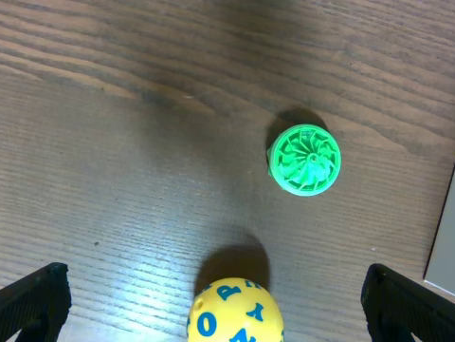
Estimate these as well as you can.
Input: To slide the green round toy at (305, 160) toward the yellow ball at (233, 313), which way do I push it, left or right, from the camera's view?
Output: left
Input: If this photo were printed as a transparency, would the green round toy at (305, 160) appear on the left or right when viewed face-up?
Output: right
